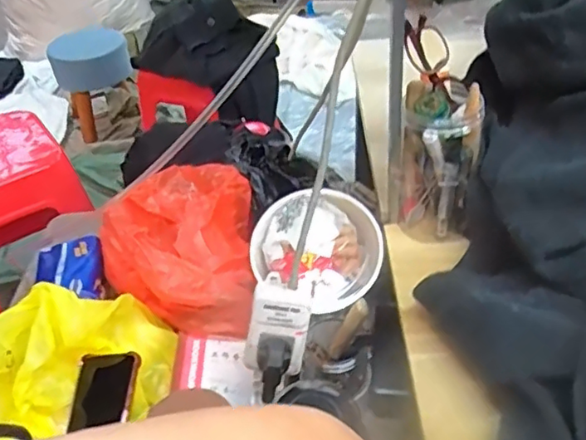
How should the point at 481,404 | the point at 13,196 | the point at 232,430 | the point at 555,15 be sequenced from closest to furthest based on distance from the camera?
1. the point at 232,430
2. the point at 481,404
3. the point at 555,15
4. the point at 13,196

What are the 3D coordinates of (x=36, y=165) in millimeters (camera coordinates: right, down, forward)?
(-546, -116, 1240)

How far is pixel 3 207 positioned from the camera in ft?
3.915

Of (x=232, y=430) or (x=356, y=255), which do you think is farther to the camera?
(x=356, y=255)

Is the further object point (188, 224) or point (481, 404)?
point (188, 224)

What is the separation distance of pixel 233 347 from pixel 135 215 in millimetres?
241

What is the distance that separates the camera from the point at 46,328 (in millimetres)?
669

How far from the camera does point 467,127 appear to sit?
566mm

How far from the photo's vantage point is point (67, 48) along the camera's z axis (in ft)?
6.481

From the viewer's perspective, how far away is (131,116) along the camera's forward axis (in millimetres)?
2084

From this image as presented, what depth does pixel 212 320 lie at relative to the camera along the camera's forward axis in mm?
712

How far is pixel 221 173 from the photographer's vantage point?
31.14 inches

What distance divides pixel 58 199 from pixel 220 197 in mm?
659

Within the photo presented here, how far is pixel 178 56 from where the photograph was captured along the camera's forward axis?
1.515 m

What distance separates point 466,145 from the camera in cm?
57.8

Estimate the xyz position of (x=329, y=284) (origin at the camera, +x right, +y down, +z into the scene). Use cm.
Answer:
(4.1, 7.3, 65.6)

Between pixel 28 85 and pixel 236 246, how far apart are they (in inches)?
80.52

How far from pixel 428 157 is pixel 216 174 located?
31.8 centimetres

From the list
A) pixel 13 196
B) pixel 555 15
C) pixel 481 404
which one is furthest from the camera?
pixel 13 196

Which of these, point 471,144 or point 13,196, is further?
point 13,196

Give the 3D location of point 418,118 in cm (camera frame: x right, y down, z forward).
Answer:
(12.4, -10.0, 57.5)

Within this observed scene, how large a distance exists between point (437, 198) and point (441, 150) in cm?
6.4

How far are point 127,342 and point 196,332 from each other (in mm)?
82
